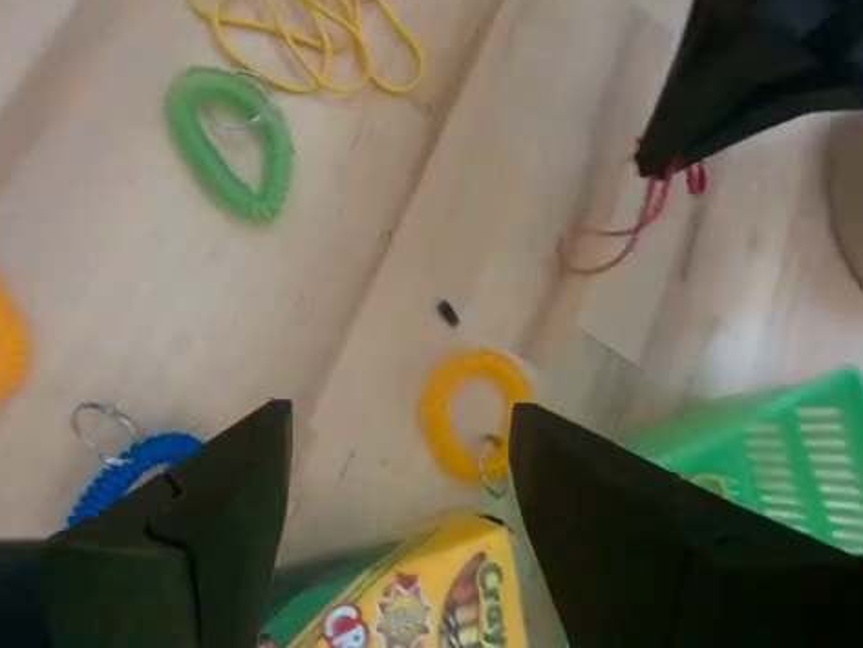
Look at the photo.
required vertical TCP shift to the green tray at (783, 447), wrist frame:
Down 93 millimeters.
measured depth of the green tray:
271 millimeters.
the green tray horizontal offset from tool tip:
Right 185 millimeters.
